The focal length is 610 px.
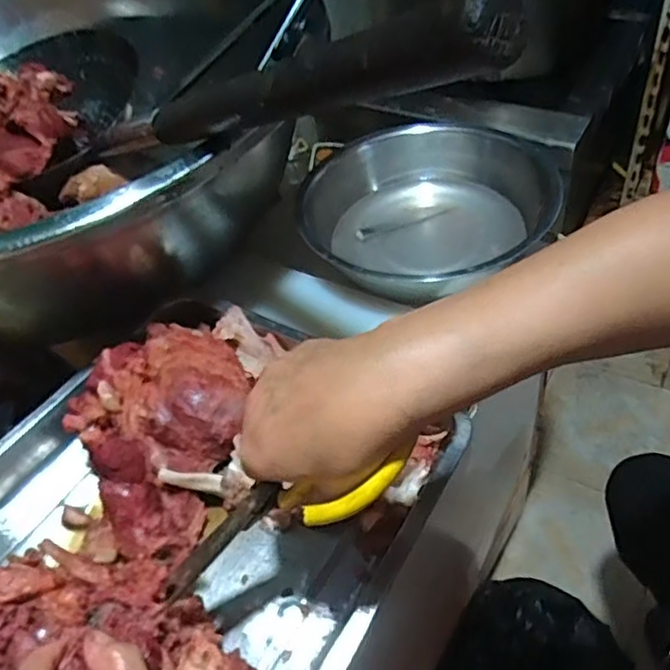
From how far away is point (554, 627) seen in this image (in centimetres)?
95.5

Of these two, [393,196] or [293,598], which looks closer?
[293,598]

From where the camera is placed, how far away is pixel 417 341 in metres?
0.283

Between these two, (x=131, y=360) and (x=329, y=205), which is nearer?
(x=131, y=360)

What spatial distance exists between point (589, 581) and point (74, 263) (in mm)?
1020

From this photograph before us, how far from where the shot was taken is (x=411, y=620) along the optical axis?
42.29 inches

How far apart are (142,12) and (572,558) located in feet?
3.770

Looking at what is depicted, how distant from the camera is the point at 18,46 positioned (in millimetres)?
924

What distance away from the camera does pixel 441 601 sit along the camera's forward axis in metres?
1.093

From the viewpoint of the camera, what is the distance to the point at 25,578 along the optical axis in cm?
38.7

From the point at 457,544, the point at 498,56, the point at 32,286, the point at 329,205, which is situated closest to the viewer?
the point at 498,56

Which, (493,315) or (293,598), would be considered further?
(293,598)

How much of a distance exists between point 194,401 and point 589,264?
12.82 inches

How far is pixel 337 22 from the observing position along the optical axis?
76.21 inches

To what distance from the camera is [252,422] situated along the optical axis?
0.325 metres

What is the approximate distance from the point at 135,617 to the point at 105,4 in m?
0.793

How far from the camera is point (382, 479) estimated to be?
297mm

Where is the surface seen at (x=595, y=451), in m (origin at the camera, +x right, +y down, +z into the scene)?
(0.542, 0.241, 1.228)

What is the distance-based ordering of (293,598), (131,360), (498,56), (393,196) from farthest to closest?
(393,196), (131,360), (293,598), (498,56)

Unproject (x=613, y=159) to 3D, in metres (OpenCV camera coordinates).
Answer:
(0.961, -0.602, 2.053)

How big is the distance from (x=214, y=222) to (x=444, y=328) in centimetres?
43.6

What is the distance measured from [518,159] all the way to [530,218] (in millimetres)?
78

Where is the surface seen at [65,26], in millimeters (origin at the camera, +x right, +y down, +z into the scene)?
(-372, -428, 890)
